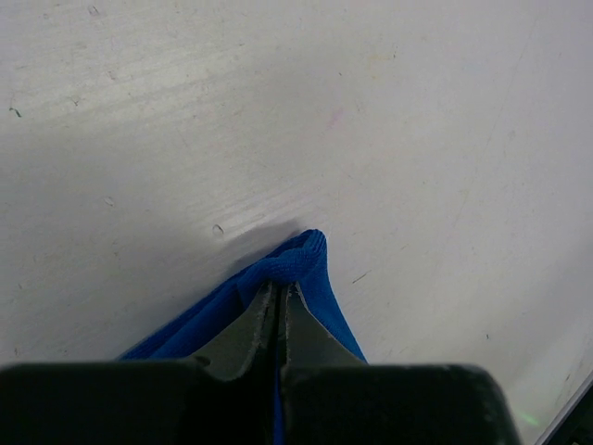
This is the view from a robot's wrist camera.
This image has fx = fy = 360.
1. Distance between point <22, 248> and point <350, 41> please
I need it in mm. Answer in a sentence.
It's about 154 millimetres.
2. Tell me how far into the scene point <350, 41> sits, measured from the camera. I need it in mm. Tell me briefly.
165 millimetres from the camera.
3. Using depth, how far is point <399, 245> from point <15, 362> in mm? Answer in a sentence.
They're about 175 millimetres apart.
